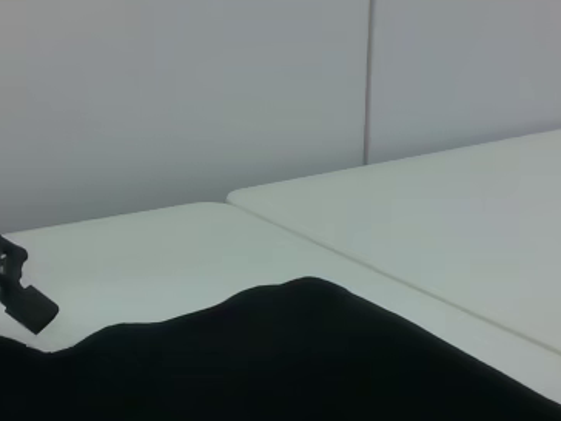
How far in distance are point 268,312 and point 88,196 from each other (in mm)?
324

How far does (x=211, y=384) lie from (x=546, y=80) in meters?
0.703

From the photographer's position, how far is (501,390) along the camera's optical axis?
47.1 cm

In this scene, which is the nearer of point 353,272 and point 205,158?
point 353,272

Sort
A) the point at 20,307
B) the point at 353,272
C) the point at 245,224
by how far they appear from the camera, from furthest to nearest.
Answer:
the point at 245,224, the point at 353,272, the point at 20,307

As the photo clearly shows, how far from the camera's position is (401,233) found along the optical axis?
28.69 inches

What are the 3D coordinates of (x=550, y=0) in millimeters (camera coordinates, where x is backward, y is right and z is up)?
(-1023, 283, 219)

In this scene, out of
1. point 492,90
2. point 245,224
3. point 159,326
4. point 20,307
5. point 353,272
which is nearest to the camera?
point 20,307

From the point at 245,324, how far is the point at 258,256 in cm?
14.8

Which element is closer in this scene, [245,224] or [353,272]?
[353,272]

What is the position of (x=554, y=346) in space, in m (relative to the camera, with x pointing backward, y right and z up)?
(-0.525, 0.152, -0.076)

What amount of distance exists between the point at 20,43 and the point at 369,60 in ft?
1.116

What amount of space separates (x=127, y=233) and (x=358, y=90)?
309 mm

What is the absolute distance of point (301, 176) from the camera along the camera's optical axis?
927 millimetres

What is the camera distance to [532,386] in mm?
478

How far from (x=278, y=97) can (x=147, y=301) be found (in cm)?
34.5

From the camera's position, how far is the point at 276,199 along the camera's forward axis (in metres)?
0.827

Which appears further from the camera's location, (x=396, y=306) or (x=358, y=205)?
(x=358, y=205)

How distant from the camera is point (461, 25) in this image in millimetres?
974

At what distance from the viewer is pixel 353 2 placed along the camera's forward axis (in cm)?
90.6

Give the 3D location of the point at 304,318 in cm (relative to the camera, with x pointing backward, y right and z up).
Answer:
(-54.8, 1.4, -6.4)

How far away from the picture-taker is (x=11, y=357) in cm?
49.8

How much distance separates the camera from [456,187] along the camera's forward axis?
0.856 m
